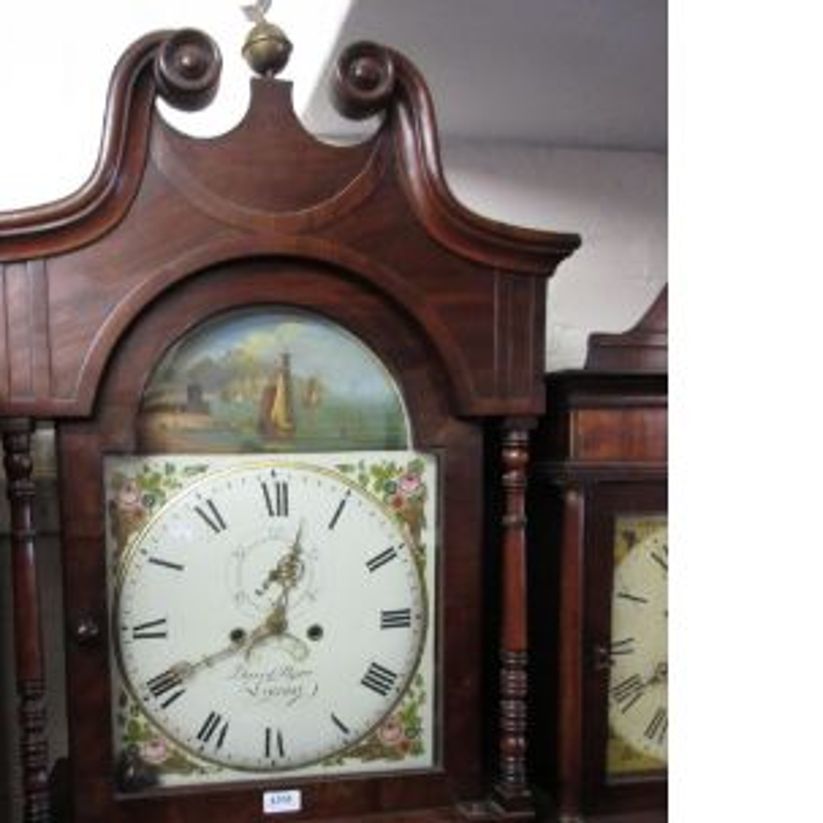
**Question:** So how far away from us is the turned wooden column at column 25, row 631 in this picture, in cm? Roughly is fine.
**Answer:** It's roughly 91cm from the lens.

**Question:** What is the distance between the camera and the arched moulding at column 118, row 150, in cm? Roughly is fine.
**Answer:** 88cm from the camera.

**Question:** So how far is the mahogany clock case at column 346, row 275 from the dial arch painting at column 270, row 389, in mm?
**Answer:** Roughly 140mm in a straight line.

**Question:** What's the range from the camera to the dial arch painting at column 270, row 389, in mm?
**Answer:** It's roughly 939mm from the lens.

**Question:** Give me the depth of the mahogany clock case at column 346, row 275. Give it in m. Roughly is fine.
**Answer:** 0.93m from the camera.

